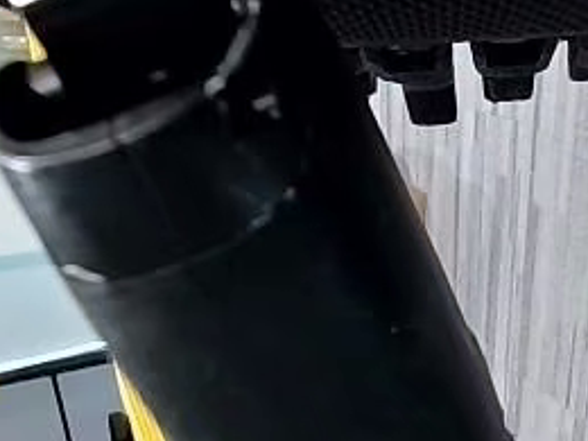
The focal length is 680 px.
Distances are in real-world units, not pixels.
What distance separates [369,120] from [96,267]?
2.8cm

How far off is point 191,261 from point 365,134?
2.0 cm

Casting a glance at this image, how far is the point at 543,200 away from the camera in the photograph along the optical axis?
1.031 metres

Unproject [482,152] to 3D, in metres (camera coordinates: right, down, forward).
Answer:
(0.333, -0.124, 1.201)

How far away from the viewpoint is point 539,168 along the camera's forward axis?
1.037 meters

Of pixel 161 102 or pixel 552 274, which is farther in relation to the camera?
pixel 552 274

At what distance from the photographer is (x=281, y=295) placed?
6.4cm

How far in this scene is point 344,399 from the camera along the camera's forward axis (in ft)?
0.222

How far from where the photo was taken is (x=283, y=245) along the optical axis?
2.48 inches

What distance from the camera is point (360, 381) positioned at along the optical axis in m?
0.068

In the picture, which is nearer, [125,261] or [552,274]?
[125,261]

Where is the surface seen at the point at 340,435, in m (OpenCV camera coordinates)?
(0.004, 0.022, 0.069)

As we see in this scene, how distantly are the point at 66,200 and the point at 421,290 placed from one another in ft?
0.108

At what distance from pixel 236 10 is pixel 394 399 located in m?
0.039

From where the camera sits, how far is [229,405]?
0.224ft

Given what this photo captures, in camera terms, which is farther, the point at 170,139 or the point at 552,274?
the point at 552,274

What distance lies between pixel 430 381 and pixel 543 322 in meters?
1.073

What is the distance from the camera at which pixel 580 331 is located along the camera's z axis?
3.178 ft

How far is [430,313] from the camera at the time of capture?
71 mm

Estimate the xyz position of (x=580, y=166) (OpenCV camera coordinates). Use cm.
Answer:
(40.8, -8.3, 94.4)
